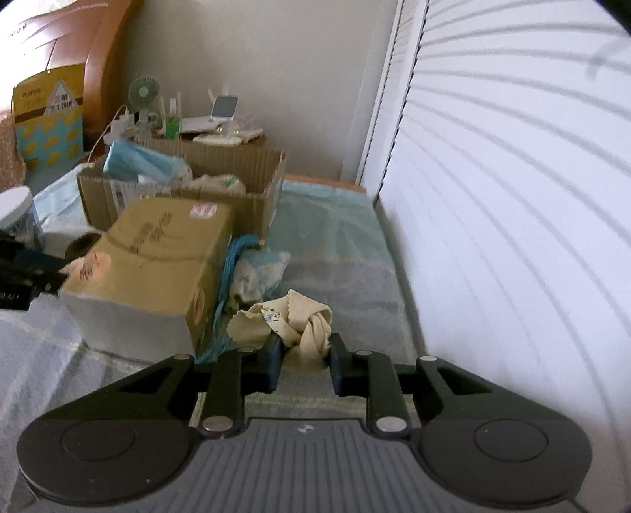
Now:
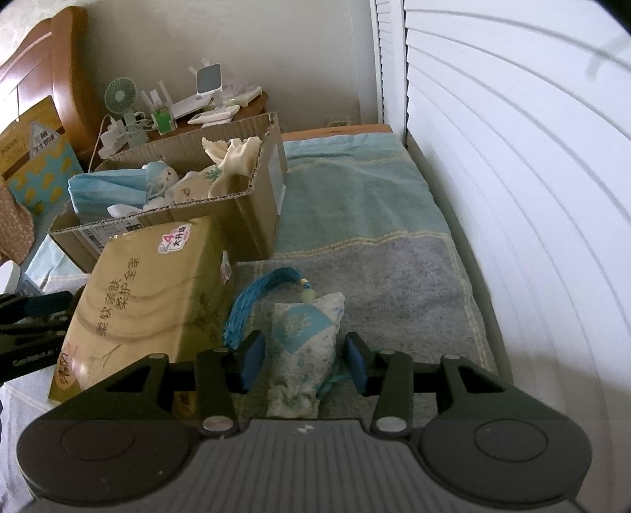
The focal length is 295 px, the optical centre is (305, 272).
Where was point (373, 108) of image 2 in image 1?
[353, 175]
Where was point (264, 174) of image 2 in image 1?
[273, 191]
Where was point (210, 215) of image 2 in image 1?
[230, 204]
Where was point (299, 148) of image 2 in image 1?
[291, 186]
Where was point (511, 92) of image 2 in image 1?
[458, 172]
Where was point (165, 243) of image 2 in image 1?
[195, 210]
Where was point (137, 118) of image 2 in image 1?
[149, 119]
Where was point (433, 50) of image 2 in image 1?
[416, 136]
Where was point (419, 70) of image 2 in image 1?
[401, 149]
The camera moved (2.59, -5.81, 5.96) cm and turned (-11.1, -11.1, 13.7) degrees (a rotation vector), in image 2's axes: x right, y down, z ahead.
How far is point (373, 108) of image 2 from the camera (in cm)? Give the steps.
Same point in image 1: (353, 175)
Lens distortion: too large to triangulate
Depth by eye ≈ 77.5 cm
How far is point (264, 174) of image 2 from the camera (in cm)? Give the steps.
Same point in image 1: (273, 191)
Lens distortion: small
Corrected for the turn = (273, 191) rotated by (11.1, 11.1, -13.7) degrees = (303, 131)
Shift in y = 131 - 174 = -43 px
Pixels from centre = 131 - 272 = -141 px
Depth = (focal length · move down - pixels from centre · move ahead) / shift = (295 · (-5.81) - (-141) · 5.96) / (-43) = (-1713.95 - (-840.36)) / (-43) = -873.59 / (-43) = 20.3 cm
